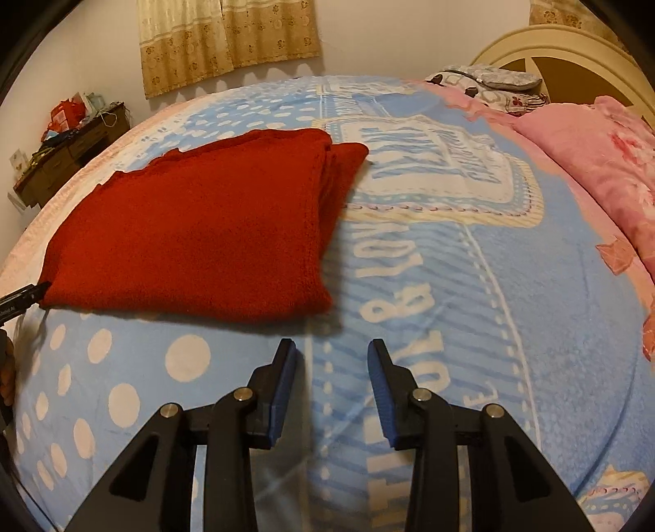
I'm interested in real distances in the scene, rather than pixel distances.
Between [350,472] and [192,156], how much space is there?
1.233 feet

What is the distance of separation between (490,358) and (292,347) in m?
0.105

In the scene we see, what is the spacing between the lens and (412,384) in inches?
3.25

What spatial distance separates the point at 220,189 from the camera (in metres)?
0.189

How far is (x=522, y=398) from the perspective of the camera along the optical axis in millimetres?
95

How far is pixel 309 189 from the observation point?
16.5cm

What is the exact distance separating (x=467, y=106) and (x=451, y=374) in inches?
28.73

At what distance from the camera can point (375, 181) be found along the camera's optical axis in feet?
0.740

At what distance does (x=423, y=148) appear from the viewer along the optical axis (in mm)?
268

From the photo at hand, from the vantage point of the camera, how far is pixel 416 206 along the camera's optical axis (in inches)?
7.78

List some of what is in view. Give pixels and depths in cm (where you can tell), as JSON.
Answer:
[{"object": "sweater", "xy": [197, 229], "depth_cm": 15.9}, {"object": "cream headboard", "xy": [573, 53]}]

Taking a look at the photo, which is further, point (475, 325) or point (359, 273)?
point (359, 273)

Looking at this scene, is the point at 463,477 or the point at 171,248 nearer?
the point at 463,477

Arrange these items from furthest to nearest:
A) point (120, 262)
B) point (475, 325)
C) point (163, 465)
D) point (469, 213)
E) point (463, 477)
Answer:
point (469, 213) → point (120, 262) → point (475, 325) → point (463, 477) → point (163, 465)

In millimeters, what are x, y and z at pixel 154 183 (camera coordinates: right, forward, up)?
(-212, 231, 118)

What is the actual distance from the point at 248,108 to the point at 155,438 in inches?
25.61

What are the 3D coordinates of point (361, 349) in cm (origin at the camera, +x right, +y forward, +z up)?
(1.6, 12.2, -3.4)

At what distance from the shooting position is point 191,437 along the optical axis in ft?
0.203
